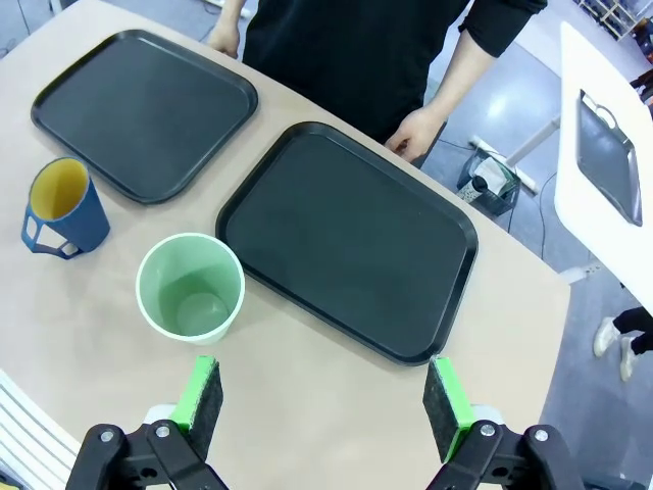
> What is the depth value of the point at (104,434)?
About 8.1 cm from the camera.
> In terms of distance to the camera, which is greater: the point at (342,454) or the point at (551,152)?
That would be the point at (551,152).
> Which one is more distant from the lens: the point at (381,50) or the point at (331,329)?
The point at (381,50) is further away.
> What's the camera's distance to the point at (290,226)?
48.8 cm.
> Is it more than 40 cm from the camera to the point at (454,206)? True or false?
True.
